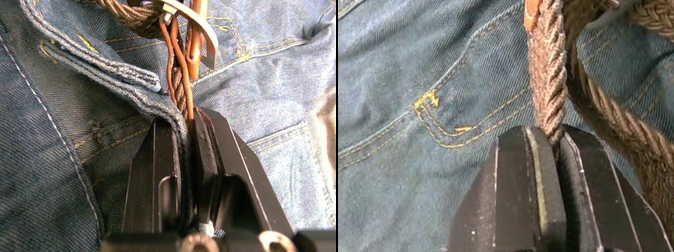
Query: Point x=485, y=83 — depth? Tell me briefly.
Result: Roughly 0.18 metres from the viewpoint.
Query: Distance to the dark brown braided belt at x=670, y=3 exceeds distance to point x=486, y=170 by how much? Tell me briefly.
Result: I'd say 0.04 metres.
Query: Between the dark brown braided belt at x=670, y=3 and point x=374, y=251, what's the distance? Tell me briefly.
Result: Close to 0.22 metres.
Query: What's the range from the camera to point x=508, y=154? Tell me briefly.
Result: The camera is 0.08 metres from point x=508, y=154.
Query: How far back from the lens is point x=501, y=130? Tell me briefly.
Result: Roughly 0.17 metres.
